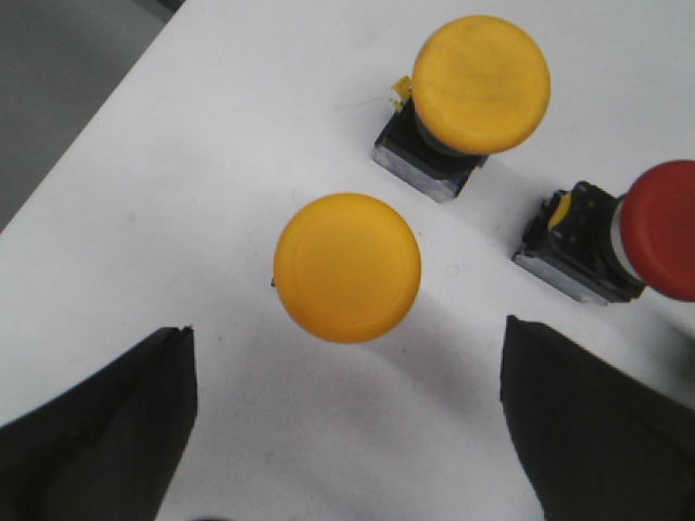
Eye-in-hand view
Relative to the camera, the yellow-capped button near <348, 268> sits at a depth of 13.5 centimeters.
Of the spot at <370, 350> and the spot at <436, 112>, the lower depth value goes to the spot at <436, 112>.
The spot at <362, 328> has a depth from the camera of 13.4 centimeters.
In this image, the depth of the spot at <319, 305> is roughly 13.3 centimeters.
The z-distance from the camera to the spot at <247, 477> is 19.8 centimeters.
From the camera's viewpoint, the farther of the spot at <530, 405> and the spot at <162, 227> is the spot at <162, 227>.
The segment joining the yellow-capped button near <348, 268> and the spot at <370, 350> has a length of 8.2 centimeters.
